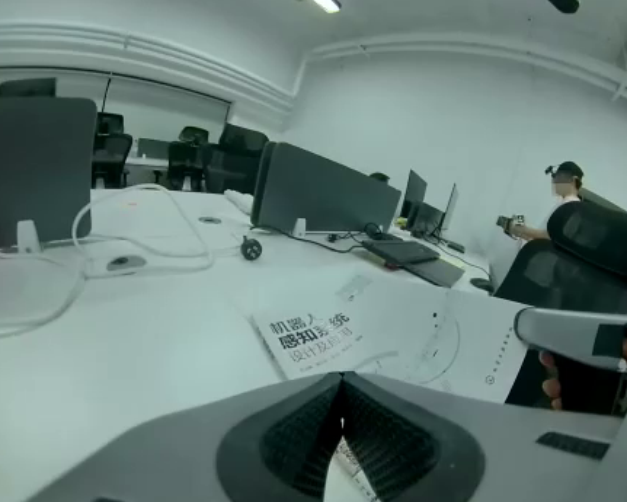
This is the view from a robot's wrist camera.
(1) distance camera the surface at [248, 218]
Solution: 0.773 meters
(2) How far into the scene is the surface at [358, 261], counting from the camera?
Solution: 0.625 meters
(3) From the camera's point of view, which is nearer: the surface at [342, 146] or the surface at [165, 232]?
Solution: The surface at [165, 232]
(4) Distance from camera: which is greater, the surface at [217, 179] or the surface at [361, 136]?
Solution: The surface at [361, 136]
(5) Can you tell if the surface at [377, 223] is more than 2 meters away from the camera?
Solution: No
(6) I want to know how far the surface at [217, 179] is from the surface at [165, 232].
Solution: 0.911 meters
